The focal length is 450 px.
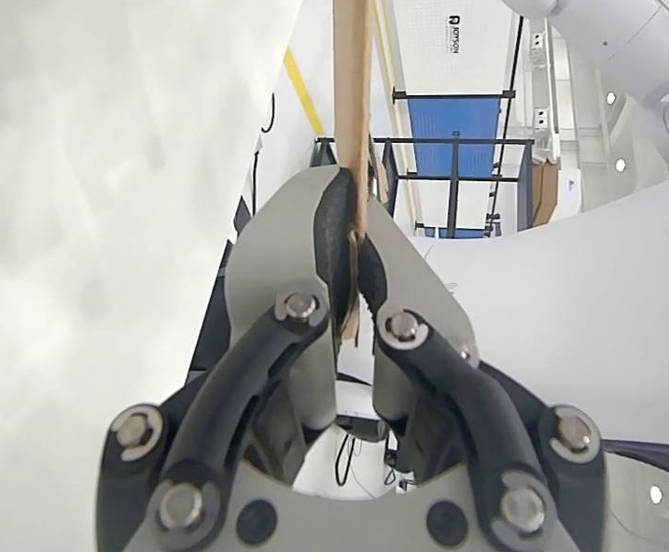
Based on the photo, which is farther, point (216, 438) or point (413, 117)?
point (413, 117)

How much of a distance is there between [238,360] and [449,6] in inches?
146.93

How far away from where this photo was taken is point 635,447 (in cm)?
38.7

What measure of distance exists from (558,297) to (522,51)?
12.593 ft

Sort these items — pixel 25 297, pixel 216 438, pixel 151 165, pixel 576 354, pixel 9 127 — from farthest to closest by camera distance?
pixel 576 354
pixel 151 165
pixel 25 297
pixel 9 127
pixel 216 438

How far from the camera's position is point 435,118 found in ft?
12.196

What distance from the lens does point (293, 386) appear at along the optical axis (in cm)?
8.9

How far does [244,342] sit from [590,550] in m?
0.062

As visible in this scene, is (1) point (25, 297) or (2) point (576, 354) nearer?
(1) point (25, 297)

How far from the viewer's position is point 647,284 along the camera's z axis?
1.198 ft

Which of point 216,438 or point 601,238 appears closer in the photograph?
point 216,438

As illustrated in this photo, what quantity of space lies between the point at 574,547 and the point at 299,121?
214.5 centimetres

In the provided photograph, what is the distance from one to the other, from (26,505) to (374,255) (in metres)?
0.231

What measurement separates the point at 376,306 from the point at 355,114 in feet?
0.163

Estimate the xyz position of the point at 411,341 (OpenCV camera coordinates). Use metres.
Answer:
(0.015, 0.012, 0.088)

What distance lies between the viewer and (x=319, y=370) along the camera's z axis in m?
0.093

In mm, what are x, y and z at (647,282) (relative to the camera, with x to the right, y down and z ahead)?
(266, 7, 366)

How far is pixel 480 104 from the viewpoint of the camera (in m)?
3.530

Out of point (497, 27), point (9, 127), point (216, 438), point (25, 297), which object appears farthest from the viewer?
point (497, 27)

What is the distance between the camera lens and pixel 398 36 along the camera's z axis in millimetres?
3367

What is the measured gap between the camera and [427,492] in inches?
2.61

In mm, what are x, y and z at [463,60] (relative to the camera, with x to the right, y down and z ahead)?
(1054, -1753, 3398)

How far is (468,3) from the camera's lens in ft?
9.922
